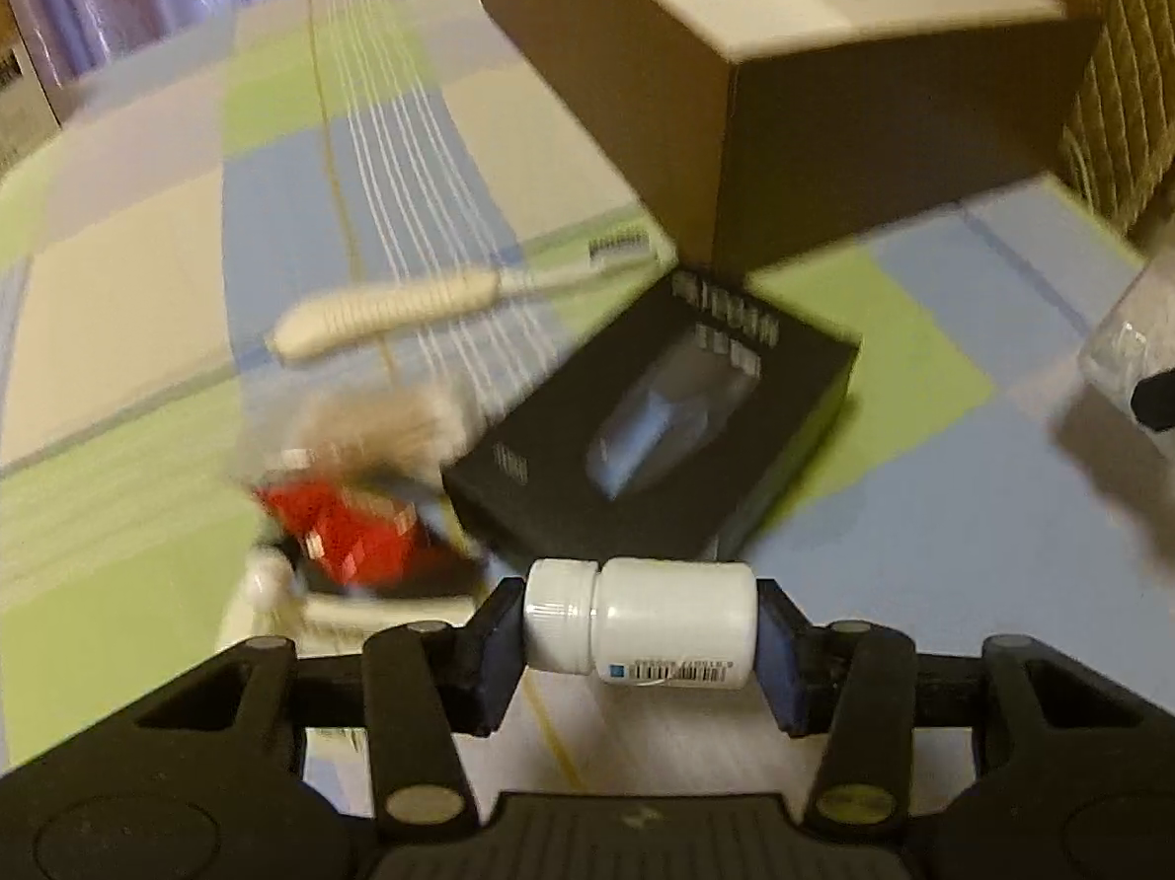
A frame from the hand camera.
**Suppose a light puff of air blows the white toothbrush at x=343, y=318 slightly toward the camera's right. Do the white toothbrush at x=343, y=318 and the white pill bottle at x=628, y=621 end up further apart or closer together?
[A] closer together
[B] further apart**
A

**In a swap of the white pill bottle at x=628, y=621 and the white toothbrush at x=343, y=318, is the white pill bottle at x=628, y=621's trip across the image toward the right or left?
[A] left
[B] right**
A

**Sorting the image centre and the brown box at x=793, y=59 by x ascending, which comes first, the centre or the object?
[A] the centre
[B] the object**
A

